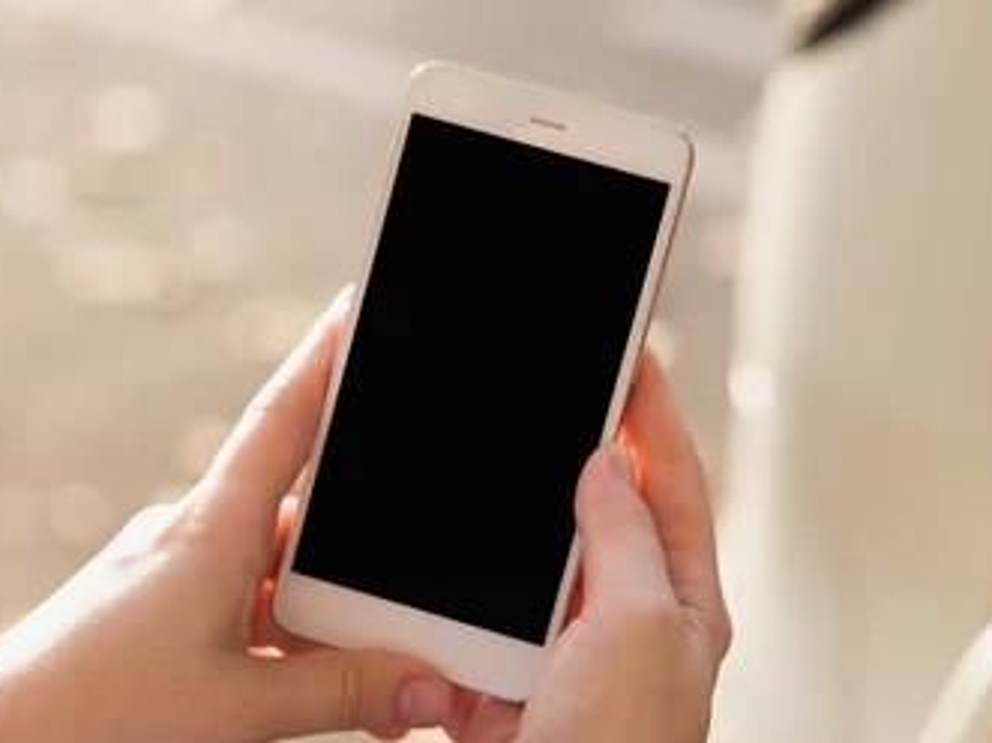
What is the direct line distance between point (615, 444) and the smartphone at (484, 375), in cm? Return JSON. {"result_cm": 4.1}
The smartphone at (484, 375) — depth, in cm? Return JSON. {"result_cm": 67.2}
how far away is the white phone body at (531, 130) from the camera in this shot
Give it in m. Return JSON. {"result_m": 0.666}
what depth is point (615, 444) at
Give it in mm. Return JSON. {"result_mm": 658}
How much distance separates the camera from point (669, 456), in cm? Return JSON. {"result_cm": 66.2}
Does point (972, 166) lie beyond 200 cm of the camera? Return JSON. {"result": false}
